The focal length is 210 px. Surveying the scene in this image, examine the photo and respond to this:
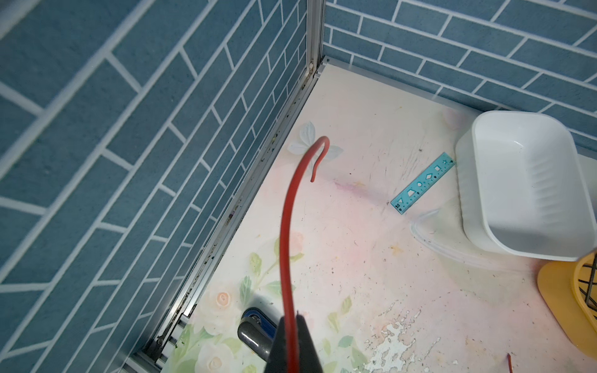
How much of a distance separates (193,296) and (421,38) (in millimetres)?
660

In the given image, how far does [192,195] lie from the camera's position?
341mm

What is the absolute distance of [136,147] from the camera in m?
0.222

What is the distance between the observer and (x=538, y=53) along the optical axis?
1.182 feet

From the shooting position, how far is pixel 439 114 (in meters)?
0.462

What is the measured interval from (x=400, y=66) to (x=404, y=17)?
96mm

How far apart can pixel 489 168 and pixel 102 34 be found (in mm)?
607

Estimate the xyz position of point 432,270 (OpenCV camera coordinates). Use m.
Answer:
(0.257, 0.113, 0.379)

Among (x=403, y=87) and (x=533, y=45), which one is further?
(x=403, y=87)

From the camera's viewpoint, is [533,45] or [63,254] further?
[533,45]

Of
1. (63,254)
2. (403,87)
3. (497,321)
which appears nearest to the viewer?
(63,254)

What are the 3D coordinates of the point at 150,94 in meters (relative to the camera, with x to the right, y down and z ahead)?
(-0.143, -0.104, 0.213)

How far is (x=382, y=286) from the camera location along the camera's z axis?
1.236 feet

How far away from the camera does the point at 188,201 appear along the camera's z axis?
0.340 meters

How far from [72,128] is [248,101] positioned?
0.859ft

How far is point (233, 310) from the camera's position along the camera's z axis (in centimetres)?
38.1

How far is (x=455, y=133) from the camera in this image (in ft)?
1.469

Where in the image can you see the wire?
[285,232]
